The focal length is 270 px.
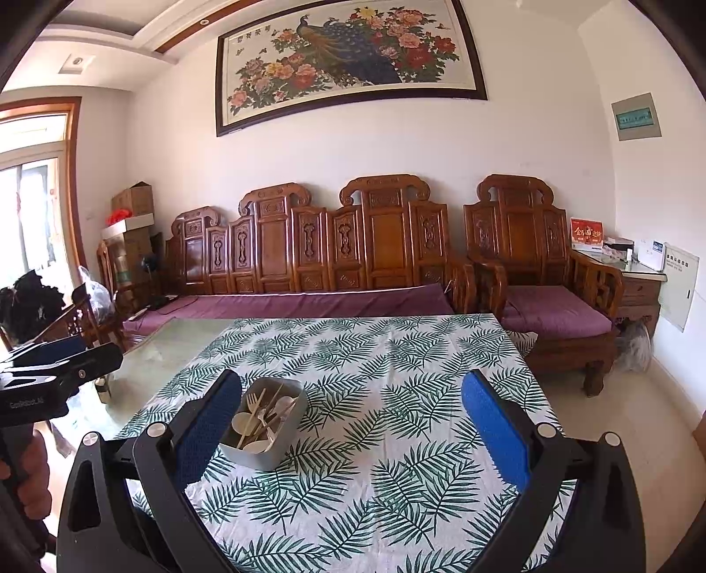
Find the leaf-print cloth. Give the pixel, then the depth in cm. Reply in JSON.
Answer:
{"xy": [397, 441], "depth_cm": 43.7}

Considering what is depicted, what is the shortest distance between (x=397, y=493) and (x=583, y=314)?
117.5cm

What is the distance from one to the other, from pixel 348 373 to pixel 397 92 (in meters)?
1.567

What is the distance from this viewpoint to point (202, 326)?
3.248 ft

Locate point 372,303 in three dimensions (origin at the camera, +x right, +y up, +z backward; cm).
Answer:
(10.4, -3.1, -133.0)

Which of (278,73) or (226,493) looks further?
(278,73)

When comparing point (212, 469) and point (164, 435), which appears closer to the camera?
point (164, 435)

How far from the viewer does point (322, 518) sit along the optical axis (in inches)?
11.76

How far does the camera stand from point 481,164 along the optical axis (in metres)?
1.333

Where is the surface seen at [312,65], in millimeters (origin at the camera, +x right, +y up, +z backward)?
(-251, 1503, -1266)

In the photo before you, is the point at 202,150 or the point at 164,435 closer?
the point at 164,435

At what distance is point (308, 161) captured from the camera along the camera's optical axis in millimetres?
1529

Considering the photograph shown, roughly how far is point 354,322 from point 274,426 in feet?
1.646

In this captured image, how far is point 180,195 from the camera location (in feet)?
5.741

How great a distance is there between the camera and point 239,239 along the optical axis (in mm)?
1712

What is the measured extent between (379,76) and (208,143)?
1287 mm

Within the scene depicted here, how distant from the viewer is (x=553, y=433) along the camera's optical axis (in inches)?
2.51

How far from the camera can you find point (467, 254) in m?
1.315
